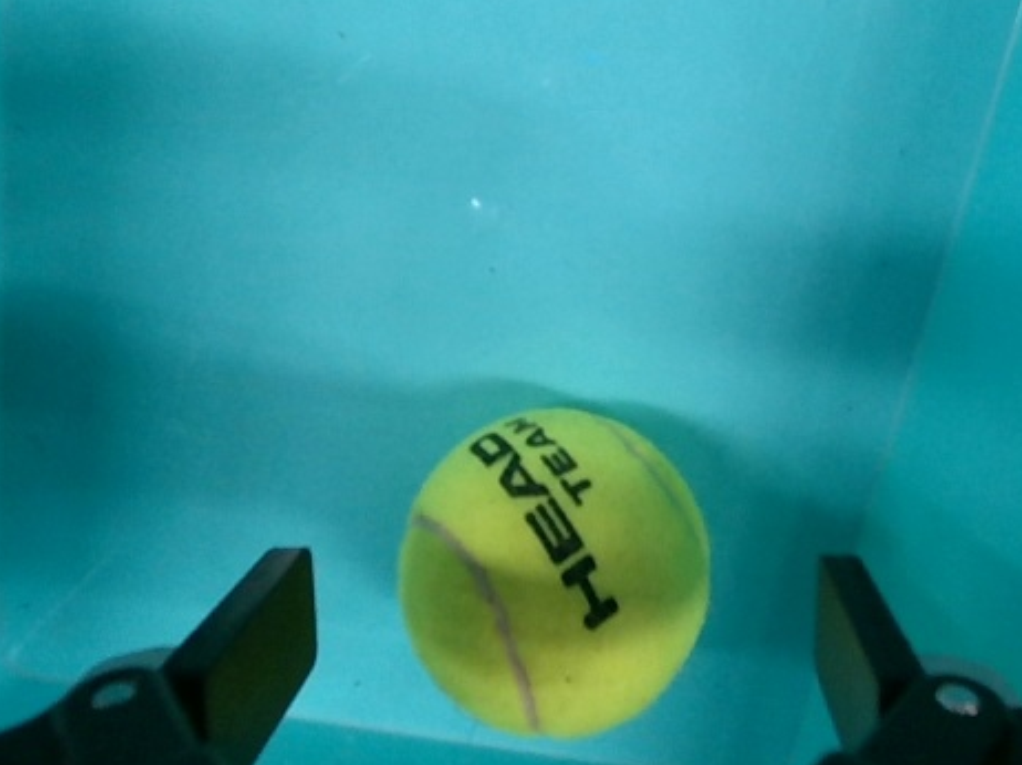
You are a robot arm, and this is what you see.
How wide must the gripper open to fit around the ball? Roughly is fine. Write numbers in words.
sixty-two millimetres
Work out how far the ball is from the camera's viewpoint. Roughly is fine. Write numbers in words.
one hundred fifty-four millimetres
